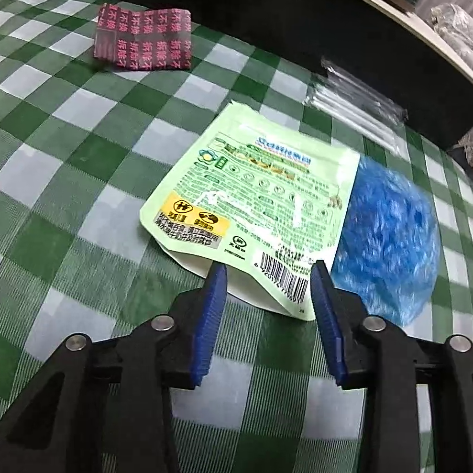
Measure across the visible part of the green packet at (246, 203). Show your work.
True size ≈ 9.7 cm
Opposite edges: (169, 171), (338, 242)
Apparent size = √((338 - 169)² + (242 - 171)²) = 183 px
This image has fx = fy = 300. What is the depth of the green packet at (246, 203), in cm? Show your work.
Depth = focal length × true size / apparent size = 300 × 9.7 / 183 = 15.9 cm
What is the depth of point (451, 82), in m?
0.25
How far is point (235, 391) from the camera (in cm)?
10.0
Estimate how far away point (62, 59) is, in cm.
15.9
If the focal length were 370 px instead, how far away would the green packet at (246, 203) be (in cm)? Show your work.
Depth = focal length × true size / apparent size = 370 × 9.7 / 183 = 19.6 cm
